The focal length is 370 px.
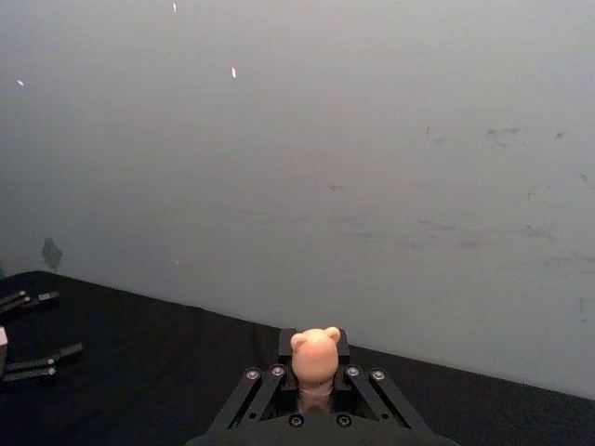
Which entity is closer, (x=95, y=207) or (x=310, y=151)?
(x=310, y=151)

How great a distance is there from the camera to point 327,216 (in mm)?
468

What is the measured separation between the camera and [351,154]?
430 millimetres

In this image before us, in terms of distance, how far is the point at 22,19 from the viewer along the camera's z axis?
1.900 ft

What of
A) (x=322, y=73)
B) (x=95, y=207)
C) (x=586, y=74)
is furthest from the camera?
(x=95, y=207)

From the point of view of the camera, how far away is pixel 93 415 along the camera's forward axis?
40.7cm

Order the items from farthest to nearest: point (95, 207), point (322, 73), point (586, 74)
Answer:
point (95, 207) → point (322, 73) → point (586, 74)

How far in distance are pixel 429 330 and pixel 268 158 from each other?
0.299 meters

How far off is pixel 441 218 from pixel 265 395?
34.4 cm

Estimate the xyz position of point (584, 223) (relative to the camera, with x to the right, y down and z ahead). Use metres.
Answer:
(0.284, 0.000, 0.356)

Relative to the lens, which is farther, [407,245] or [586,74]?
[407,245]

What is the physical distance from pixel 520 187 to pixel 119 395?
0.505 metres

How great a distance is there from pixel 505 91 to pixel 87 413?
558 mm

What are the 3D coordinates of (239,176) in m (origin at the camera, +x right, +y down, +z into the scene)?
(-0.076, -0.065, 0.504)

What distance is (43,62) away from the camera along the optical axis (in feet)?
1.935

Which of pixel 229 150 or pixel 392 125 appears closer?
pixel 392 125

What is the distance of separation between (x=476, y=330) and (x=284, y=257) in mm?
256

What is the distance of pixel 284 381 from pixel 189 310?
0.507 m

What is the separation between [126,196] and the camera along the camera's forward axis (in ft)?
1.991

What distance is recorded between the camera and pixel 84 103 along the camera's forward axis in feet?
1.907

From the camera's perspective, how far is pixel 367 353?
0.479 meters

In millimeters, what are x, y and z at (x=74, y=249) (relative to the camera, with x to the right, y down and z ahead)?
(-431, 51, 712)

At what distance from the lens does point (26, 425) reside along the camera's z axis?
399mm
